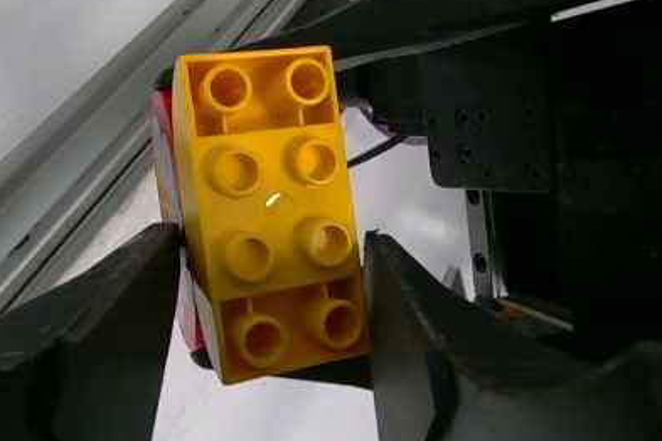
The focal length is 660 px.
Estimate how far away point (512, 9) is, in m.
0.130
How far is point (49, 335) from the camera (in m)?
0.084
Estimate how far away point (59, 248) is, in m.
0.354
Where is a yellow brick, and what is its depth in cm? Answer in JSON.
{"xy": [268, 214], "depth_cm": 12.6}
